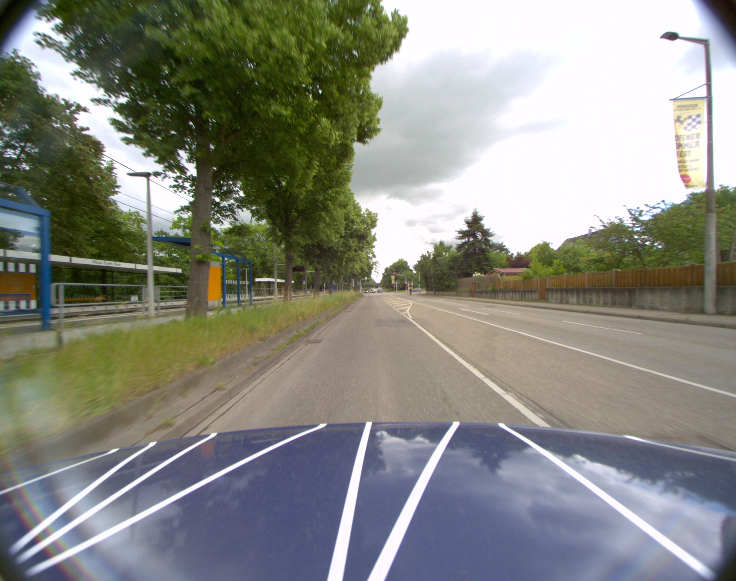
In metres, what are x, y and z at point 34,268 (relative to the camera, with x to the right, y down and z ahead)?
(-6.10, -0.45, 4.71)

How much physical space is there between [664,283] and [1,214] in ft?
71.3

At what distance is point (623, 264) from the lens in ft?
61.5

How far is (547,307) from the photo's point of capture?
1615 cm

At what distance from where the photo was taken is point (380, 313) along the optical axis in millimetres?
17238

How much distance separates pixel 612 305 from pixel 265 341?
1850 centimetres

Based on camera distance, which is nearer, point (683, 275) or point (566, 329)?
point (566, 329)

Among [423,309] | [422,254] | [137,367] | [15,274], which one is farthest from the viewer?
[422,254]

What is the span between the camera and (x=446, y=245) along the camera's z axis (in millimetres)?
51323

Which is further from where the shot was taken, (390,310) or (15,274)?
(390,310)

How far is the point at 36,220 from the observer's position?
4706 mm

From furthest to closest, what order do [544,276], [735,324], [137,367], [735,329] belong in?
[544,276], [735,324], [735,329], [137,367]

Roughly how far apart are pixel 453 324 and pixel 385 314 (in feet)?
20.0

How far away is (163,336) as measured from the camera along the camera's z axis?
551cm

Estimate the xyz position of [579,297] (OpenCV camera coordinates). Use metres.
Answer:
(13.95, 0.28, 17.16)

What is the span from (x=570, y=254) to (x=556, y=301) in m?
10.8

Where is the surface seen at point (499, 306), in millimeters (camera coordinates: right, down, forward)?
(9931, 992, 19828)

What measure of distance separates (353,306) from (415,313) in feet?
35.7

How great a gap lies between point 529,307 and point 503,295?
31.8 feet

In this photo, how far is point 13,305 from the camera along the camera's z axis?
451 cm

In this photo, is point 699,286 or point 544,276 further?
point 544,276

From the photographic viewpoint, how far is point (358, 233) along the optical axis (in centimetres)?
2007

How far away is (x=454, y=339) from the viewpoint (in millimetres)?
8156
